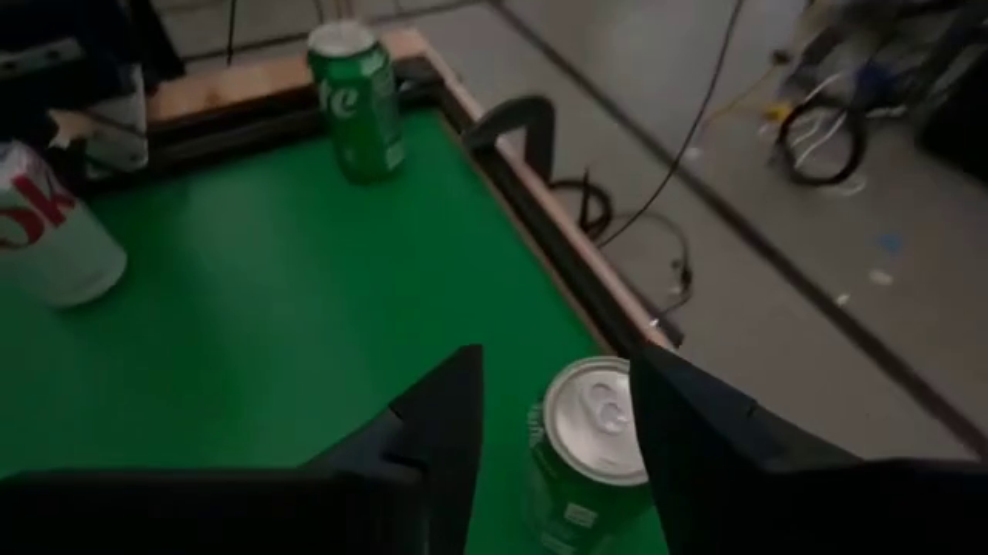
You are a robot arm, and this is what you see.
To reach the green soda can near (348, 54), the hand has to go left.
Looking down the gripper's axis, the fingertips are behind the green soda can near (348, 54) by 319 millimetres.
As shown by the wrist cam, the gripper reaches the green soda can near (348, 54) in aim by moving up.
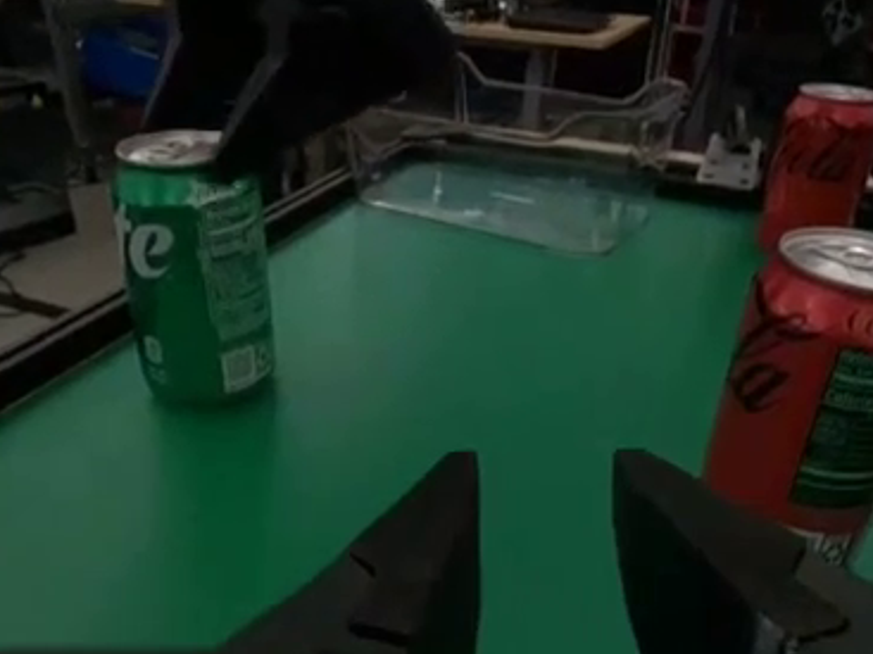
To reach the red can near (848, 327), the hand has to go right.
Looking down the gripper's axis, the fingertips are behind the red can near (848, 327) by 127 millimetres.
